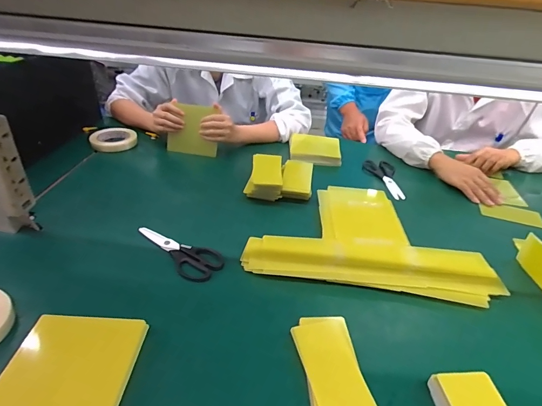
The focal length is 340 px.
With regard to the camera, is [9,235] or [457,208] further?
[457,208]

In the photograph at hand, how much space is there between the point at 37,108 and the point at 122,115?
346 millimetres

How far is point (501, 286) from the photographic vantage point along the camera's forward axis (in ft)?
1.92

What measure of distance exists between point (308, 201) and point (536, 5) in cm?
56.0

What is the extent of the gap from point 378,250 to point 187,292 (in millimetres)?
347

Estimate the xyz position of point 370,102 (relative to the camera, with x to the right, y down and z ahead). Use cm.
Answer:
(36.9, -37.6, 127.6)

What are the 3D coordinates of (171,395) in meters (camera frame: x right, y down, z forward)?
(-0.118, 0.228, 0.410)

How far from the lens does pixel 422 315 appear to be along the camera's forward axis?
1.813ft

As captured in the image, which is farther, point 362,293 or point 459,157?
point 459,157

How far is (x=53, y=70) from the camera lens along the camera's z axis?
745 mm

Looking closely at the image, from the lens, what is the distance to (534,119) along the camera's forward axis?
1047mm

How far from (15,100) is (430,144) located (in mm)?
937

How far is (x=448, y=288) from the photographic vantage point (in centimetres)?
57.7

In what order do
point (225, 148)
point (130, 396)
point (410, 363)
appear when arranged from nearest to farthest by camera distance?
point (130, 396) < point (410, 363) < point (225, 148)

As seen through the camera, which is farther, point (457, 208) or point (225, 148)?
point (225, 148)

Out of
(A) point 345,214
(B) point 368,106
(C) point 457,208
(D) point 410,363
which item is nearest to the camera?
(D) point 410,363

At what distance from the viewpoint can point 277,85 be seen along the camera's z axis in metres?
1.05

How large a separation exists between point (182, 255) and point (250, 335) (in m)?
0.20

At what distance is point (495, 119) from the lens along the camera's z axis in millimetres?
1066

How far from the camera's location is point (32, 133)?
74.0 centimetres

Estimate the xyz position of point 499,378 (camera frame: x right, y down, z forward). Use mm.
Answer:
(309, 237, 463)

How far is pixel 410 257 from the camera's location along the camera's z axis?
0.63 meters

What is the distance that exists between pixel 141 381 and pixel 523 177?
3.571ft
